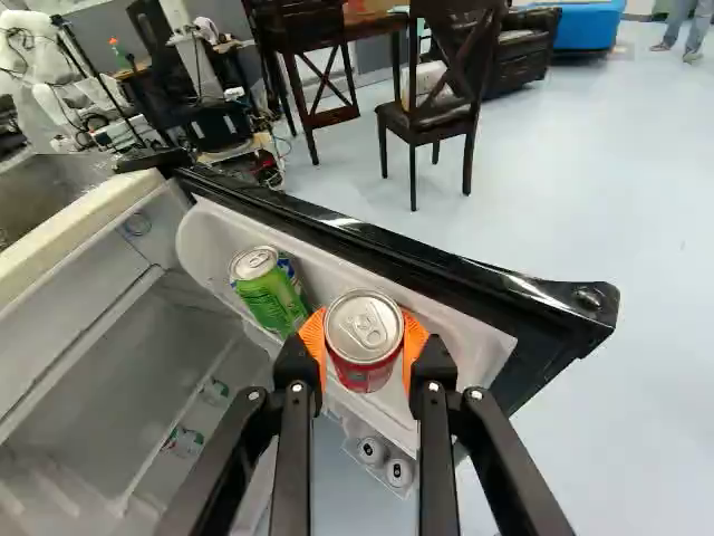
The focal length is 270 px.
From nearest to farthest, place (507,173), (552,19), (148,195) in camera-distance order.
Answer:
(148,195)
(507,173)
(552,19)

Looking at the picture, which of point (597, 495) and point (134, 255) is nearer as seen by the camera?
point (134, 255)

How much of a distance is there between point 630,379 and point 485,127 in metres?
1.99

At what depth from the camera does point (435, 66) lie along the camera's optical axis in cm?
123.1

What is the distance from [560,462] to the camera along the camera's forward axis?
0.71 metres

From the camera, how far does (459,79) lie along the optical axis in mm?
1178

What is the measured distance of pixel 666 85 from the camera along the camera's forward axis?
7.602 feet

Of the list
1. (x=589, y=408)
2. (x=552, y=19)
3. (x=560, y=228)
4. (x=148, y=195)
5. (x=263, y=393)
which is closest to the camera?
(x=263, y=393)

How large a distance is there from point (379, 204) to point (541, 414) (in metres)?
1.27

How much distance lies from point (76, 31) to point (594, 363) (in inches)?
160.21

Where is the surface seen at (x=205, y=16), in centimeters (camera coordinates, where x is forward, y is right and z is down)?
(238.2, -149.3, -241.0)

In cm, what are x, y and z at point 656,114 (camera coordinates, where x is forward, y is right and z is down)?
(194.3, 220.1, -124.5)

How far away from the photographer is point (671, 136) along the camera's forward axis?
5.644 ft

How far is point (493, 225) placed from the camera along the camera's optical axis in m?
1.37

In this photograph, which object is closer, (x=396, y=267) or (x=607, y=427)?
(x=396, y=267)

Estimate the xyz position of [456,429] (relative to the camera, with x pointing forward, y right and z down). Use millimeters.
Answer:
(115, 39, 66)

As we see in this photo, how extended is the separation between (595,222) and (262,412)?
1.67 metres

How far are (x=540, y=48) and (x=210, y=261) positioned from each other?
325.3cm

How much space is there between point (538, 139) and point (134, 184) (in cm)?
235.4

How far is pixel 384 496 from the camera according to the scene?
2.351ft

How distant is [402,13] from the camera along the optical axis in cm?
170.6

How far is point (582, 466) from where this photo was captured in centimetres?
69.9

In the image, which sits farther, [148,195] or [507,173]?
[507,173]
